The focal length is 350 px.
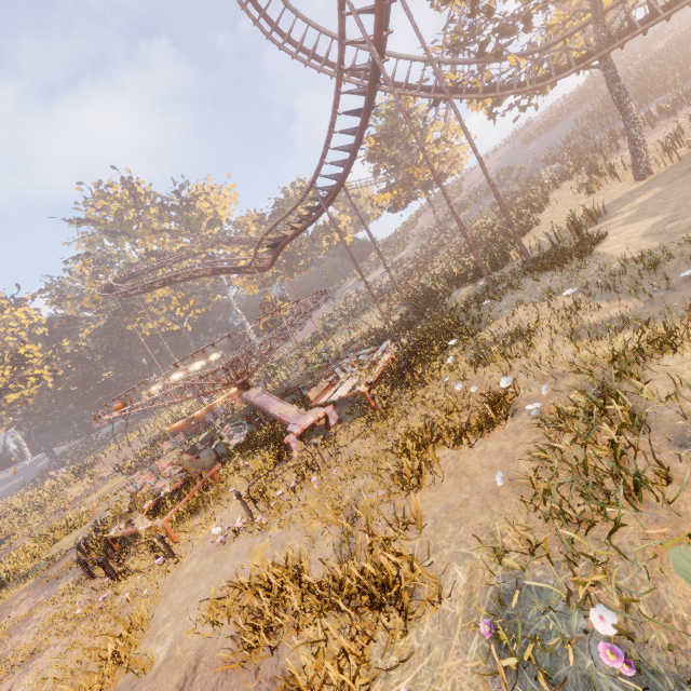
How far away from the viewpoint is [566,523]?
10.7 feet

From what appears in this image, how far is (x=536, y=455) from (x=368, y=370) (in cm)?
628

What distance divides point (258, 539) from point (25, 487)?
84855 millimetres

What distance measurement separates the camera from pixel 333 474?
7.59 m

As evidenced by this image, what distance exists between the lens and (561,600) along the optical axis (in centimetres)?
287

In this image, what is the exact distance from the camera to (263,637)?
4398 mm

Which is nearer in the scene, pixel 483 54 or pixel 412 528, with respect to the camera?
pixel 412 528

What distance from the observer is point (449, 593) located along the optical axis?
12.2 feet

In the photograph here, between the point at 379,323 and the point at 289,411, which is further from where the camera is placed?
the point at 379,323

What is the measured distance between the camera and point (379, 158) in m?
37.3

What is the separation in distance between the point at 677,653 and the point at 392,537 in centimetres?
298

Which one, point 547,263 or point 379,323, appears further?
point 379,323

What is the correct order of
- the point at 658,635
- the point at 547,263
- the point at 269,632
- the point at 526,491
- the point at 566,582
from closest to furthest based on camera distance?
the point at 658,635, the point at 566,582, the point at 526,491, the point at 269,632, the point at 547,263

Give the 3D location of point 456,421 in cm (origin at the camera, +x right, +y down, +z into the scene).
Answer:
(233, 160, 728)

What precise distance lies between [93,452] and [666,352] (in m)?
83.1

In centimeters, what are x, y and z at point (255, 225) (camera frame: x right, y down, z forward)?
(-1773, -2367, 6794)

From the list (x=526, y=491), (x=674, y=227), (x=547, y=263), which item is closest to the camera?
(x=526, y=491)

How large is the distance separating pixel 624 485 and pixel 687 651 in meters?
1.11

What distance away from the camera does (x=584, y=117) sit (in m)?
41.3

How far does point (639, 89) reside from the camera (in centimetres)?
3316

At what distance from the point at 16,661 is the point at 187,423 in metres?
24.2

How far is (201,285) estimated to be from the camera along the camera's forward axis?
2491 inches

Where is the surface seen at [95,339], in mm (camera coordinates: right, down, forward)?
(-47069, -1118, 65062)
